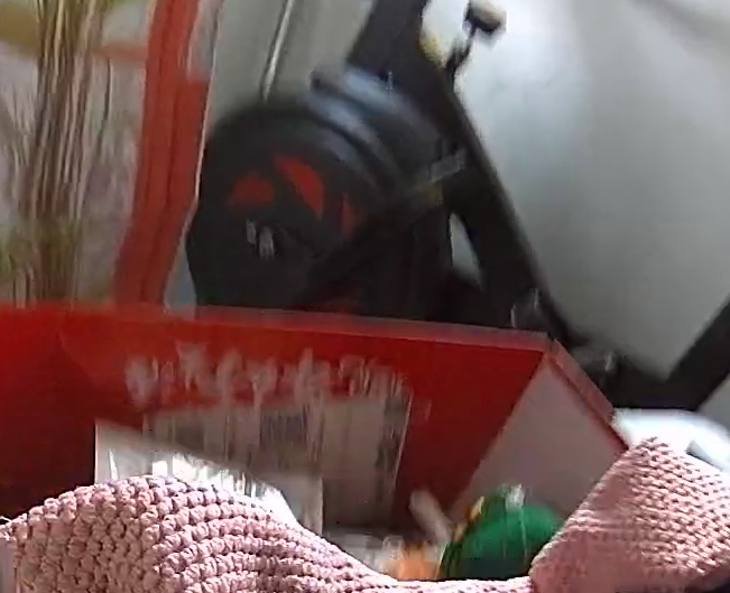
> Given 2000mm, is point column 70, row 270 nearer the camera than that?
Yes
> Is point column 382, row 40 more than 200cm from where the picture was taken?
No
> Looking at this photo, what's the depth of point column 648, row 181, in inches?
About 47.6in.
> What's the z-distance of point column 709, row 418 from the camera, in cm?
Roughly 118.0cm from the viewpoint.
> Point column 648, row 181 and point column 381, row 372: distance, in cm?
The distance is about 94.5cm.
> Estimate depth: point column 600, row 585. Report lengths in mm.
About 222mm.
